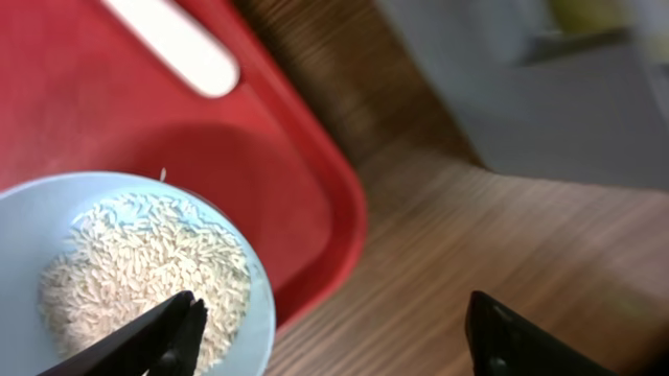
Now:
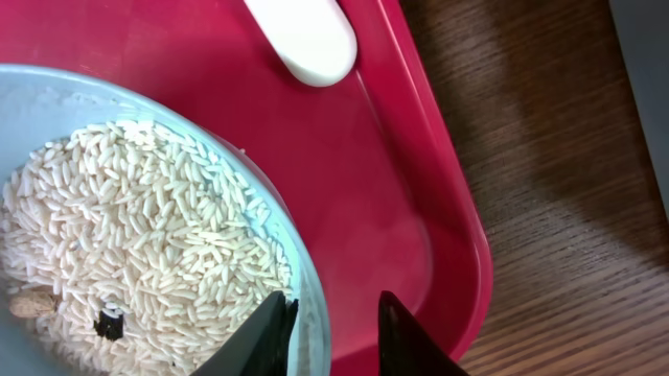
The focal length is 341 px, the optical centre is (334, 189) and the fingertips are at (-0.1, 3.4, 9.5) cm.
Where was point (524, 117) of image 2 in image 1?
[359, 89]
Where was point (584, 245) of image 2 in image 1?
[423, 162]
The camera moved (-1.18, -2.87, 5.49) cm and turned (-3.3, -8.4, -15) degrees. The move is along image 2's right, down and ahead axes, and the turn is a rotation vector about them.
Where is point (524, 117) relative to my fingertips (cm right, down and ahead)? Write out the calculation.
Same point in image 1: (359, 89)
Lens distortion: small
Without the rotation = (359, 89) rotated by (3.3, 8.4, 15) degrees = (440, 81)
Disparity in x = 440 - 524 = -84 px
Pixels from centre = 440 - 334 = 106 px
Depth = (focal length × move right - pixels from centre × move ahead) / disparity = (341 × (-1.18) - 106 × 5.49) / (-84) = (-402.38 - 581.94) / (-84) = -984.32 / (-84) = 11.7 cm
Right of the camera = (x - centre x) × depth / focal length = (524 - 334) × 11.7 / 341 = 6.5 cm
Down from the camera = (y - centre y) × depth / focal length = (117 - 189) × 11.7 / 341 = -2.5 cm
From the fingertips = (right, down, depth) - fingertips = (6.5, -2.5, 11.7) - (-0.1, 3.4, 9.5) = (6.6, -5.9, 2.2) cm
Between the fingers? no
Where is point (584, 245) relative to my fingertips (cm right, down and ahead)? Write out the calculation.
Same point in image 1: (423, 162)
Lens distortion: small
Without the rotation = (423, 162) rotated by (3.3, 8.4, 15) degrees = (486, 173)
Disparity in x = 486 - 584 = -98 px
Pixels from centre = 486 - 334 = 152 px
Depth = (focal length × move right - pixels from centre × move ahead) / disparity = (341 × (-1.18) - 152 × 5.49) / (-98) = (-402.38 - 834.48) / (-98) = -1236.86 / (-98) = 12.6 cm
Right of the camera ≈ 9.4 cm
Down from the camera ≈ 2.1 cm
From the fingertips = (right, down, depth) - fingertips = (9.4, 2.1, 12.6) - (-0.1, 3.4, 9.5) = (9.5, -1.3, 3.1) cm
Between the fingers? no
